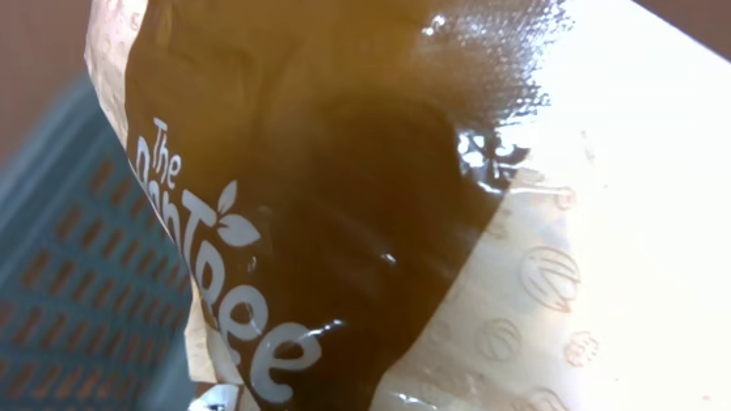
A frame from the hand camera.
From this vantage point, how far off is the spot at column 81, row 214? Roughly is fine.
About 30 cm from the camera.
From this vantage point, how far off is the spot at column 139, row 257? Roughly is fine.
About 36 cm from the camera.
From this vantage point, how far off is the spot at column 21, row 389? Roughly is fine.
About 29 cm from the camera.
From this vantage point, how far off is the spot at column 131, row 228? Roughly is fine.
About 34 cm from the camera.
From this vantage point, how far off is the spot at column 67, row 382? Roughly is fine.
About 33 cm from the camera.
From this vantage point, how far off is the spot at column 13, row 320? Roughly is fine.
About 27 cm from the camera.
